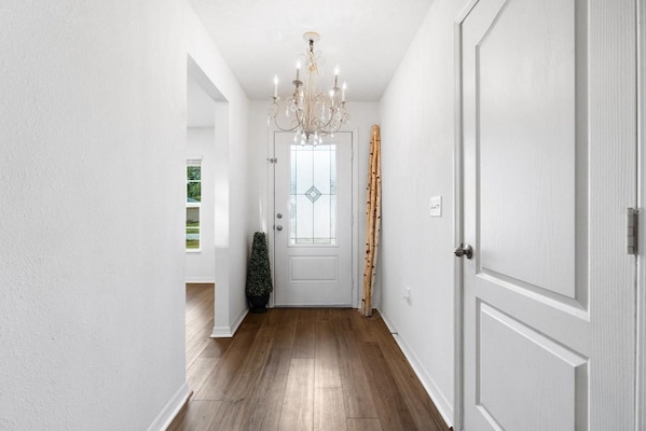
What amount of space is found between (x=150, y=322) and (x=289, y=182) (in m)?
2.60

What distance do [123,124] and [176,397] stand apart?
149 cm

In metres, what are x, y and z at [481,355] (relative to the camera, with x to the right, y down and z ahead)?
(0.70, 0.61, 1.51)

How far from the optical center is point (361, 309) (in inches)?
152

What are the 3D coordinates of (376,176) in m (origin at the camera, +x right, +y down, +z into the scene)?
(0.61, -0.45, 3.82)

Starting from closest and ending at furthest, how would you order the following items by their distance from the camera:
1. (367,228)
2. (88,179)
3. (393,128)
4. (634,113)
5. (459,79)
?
1. (634,113)
2. (88,179)
3. (459,79)
4. (393,128)
5. (367,228)

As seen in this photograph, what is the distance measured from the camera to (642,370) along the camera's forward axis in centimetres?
78

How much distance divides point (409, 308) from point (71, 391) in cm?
220

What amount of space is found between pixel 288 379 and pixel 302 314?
1522mm

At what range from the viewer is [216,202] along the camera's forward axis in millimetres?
3148

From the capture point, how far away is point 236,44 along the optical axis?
8.56 ft

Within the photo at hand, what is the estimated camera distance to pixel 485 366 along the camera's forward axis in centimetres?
148

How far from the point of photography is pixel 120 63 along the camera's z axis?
1334 millimetres

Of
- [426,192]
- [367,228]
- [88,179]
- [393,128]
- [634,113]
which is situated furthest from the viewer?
[367,228]

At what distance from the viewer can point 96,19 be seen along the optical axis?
1.18 metres

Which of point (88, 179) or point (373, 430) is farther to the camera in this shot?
point (373, 430)

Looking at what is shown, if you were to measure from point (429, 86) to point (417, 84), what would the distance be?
30cm

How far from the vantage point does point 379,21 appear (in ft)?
7.55

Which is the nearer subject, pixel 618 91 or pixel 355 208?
pixel 618 91

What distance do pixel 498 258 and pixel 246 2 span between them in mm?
2026

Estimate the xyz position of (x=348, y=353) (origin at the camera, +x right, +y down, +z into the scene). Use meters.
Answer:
(0.20, 1.09, 2.69)

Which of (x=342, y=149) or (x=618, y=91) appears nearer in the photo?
(x=618, y=91)

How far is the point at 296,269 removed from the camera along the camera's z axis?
405 cm
